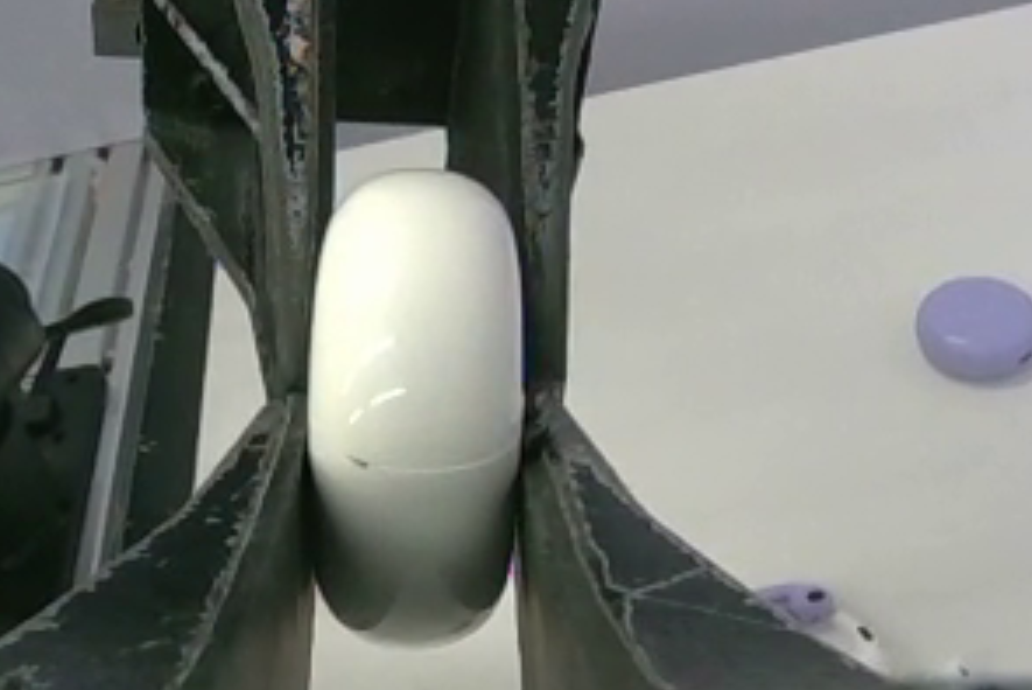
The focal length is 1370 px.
If I tell a helper to swap the lilac round disc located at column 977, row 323 with the white earbud located at column 418, row 288, in which direction would they carry the lilac round disc across the image, left or right?
A. right
B. left
=> B. left
Moving straight from the camera at a steady speed, which of the white earbud located at column 418, row 288 or the lilac round disc would be reached later?
A. the lilac round disc
B. the white earbud
=> A. the lilac round disc
Does moving the white earbud located at column 418, row 288 rightward, as the camera sees it, eat into the gap between it and the lilac round disc?
A. no
B. yes
=> B. yes
If the lilac round disc were picked up and set down right beside the white earbud located at column 418, row 288, would it have moved mostly toward the camera or away from the camera?
A. away from the camera
B. toward the camera
=> B. toward the camera
